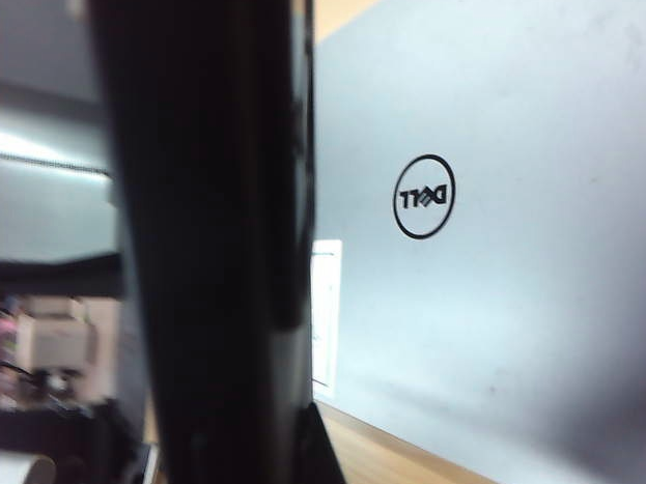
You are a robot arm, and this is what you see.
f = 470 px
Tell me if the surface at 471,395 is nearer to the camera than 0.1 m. No.
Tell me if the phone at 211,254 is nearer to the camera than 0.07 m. Yes.
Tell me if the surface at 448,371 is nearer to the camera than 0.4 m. Yes.
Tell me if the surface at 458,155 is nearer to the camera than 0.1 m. No.
